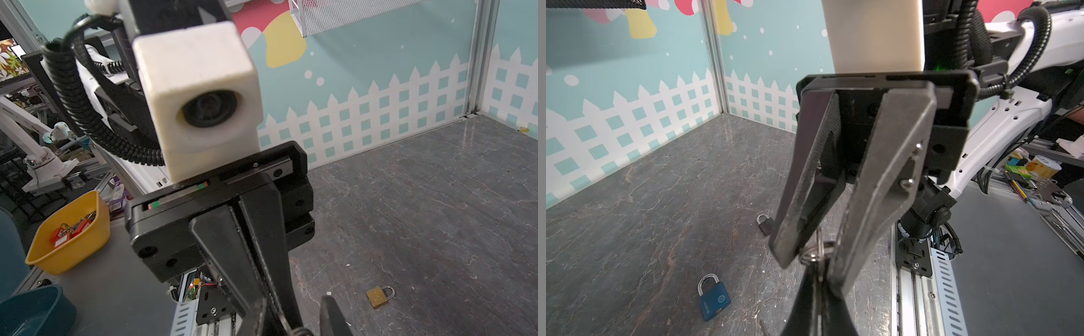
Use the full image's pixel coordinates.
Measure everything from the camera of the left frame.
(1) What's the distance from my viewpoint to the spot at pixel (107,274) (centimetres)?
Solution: 61.8 centimetres
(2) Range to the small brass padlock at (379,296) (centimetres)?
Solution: 36.9 centimetres
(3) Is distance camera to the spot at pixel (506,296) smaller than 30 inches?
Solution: Yes
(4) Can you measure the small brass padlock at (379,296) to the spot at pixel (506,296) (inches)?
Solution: 6.7 inches
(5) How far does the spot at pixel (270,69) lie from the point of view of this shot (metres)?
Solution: 0.641 metres
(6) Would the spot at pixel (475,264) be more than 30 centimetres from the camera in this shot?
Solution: Yes
